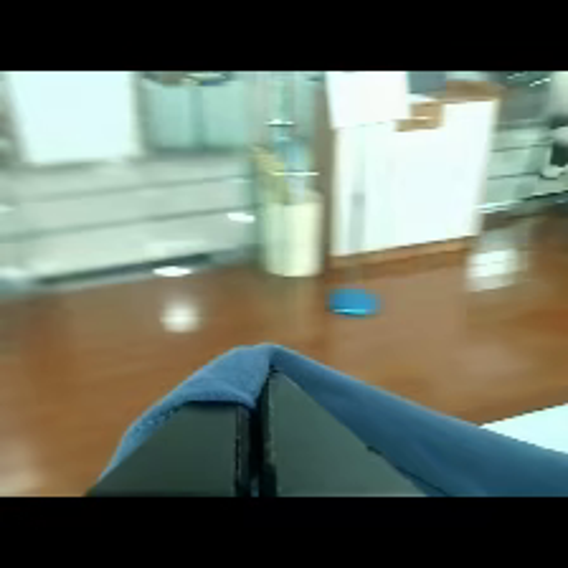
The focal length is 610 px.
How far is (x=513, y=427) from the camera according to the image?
1.045m

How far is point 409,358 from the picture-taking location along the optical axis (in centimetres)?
127.8

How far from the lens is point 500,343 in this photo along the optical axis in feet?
4.340

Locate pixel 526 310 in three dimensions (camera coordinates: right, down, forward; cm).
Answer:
(62.5, 4.0, 145.7)

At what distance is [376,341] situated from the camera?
134.9cm

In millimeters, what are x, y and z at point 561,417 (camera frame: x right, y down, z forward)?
(520, 216, 1066)

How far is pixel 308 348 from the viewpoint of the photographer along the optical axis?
1331 millimetres

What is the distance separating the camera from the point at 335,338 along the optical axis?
1363mm

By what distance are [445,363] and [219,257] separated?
0.709 meters

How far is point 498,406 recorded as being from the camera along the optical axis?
112.1cm

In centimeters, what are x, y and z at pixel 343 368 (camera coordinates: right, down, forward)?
(16.2, 15.5, 125.4)

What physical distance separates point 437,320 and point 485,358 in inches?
7.07

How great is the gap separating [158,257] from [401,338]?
68.2 centimetres

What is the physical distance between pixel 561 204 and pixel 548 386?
3.589 ft

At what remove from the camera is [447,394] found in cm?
115.9

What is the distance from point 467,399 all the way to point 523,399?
0.103 metres

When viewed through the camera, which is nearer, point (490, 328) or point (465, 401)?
point (465, 401)

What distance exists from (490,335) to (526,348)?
0.079 meters

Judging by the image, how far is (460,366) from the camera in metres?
1.246
